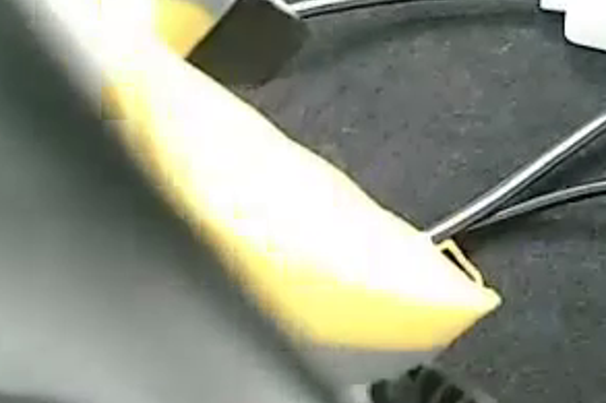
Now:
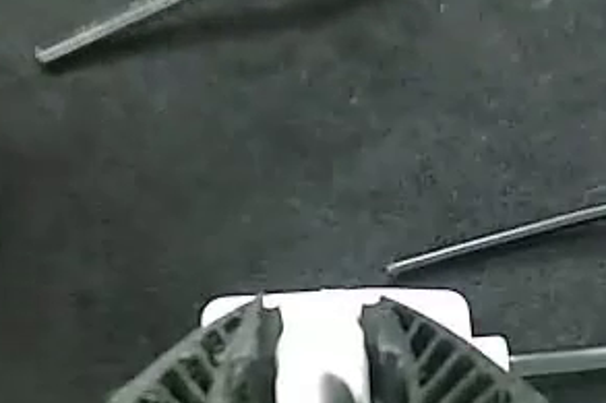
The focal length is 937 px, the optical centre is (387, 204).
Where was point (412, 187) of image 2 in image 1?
[397, 197]
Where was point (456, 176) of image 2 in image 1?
[434, 187]
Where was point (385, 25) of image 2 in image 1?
[370, 71]
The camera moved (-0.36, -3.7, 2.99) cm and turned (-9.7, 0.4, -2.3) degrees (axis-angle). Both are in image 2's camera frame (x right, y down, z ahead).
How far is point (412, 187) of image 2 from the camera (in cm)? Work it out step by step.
In image 1: (397, 197)
Lens distortion: small
With the camera's turn undone = (397, 197) rotated by (9.7, -0.4, 2.3) degrees = (394, 37)
Parallax in y = 37 − 187 = -150 px
Pixels from centre = 37 − 204 = -167 px
Depth = (focal length × move down − pixels from centre × move ahead) ÷ parallax = (937 × (-3.7) − (-167) × 2.99) ÷ (-150) = (-3466.9 − (-499.33)) ÷ (-150) = -2967.57 ÷ (-150) = 19.8 cm
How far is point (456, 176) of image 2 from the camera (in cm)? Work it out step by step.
In image 1: (434, 187)
Lens distortion: small
With the camera's turn undone = (434, 187) rotated by (9.7, -0.4, 2.3) degrees = (432, 28)
Parallax in y = 28 − 176 = -148 px
Pixels from centre = 28 − 204 = -176 px
Depth = (focal length × move down − pixels from centre × move ahead) ÷ parallax = (937 × (-3.7) − (-176) × 2.99) ÷ (-148) = (-3466.9 − (-526.24)) ÷ (-148) = -2940.66 ÷ (-148) = 19.9 cm
